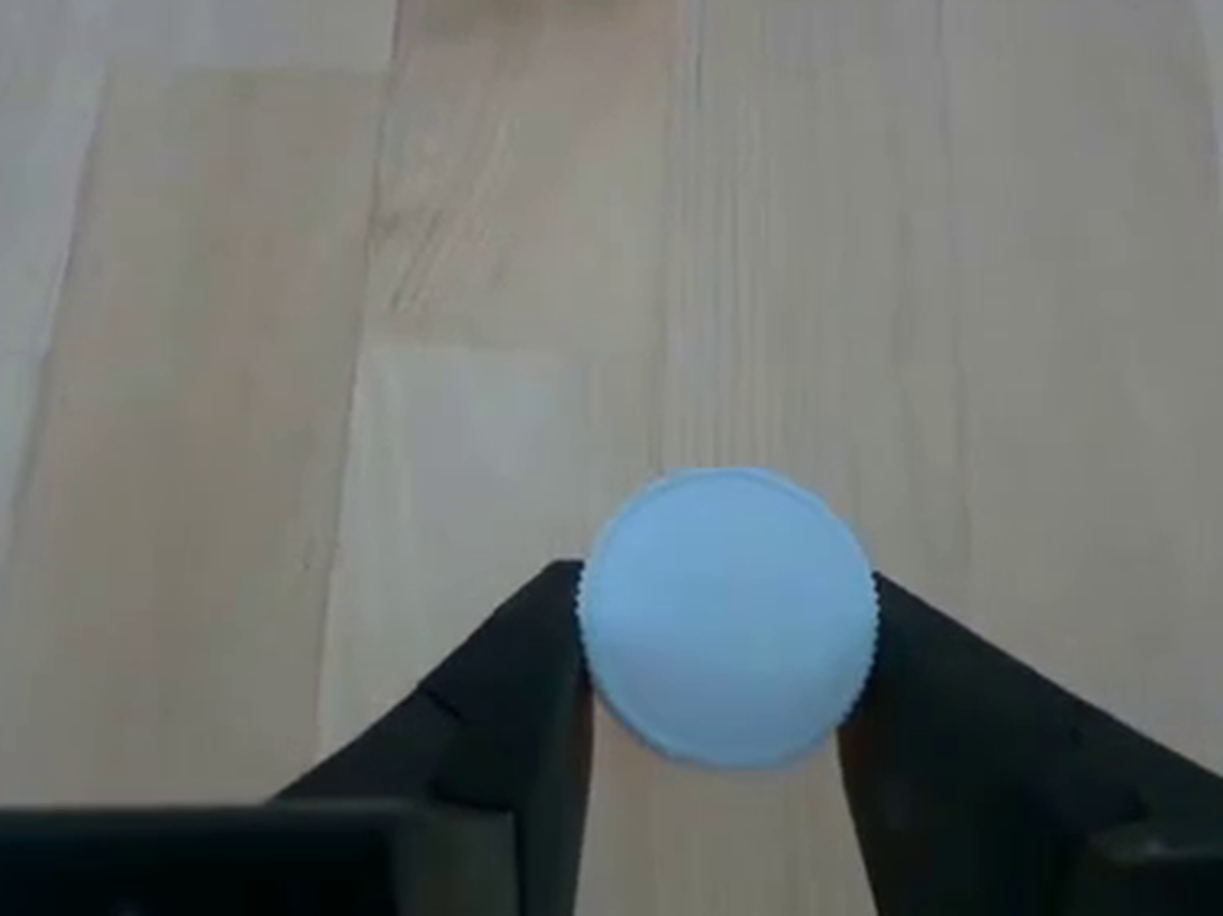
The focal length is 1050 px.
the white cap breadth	0.025 meters
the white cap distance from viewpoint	0.089 meters
